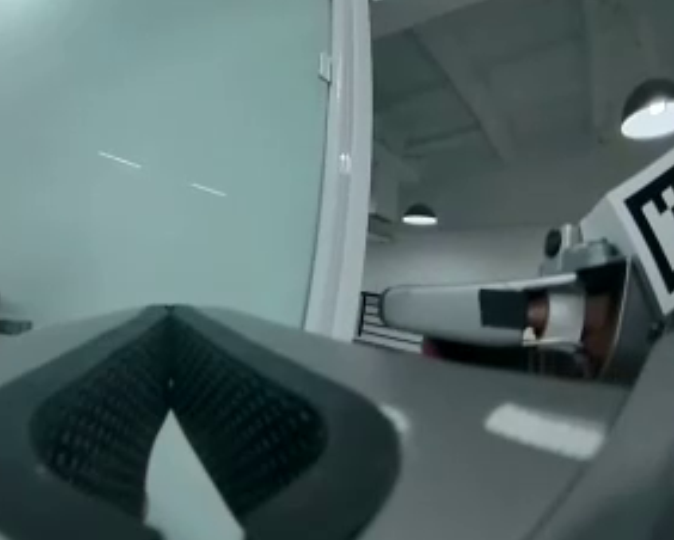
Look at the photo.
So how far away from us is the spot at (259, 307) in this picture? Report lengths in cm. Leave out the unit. 75.5
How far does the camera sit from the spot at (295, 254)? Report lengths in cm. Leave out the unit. 83.1
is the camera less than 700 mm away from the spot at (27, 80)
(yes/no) Yes.
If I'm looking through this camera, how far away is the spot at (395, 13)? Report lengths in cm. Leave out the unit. 108.3
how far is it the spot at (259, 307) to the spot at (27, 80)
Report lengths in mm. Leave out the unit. 598
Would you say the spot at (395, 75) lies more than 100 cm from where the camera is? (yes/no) Yes.
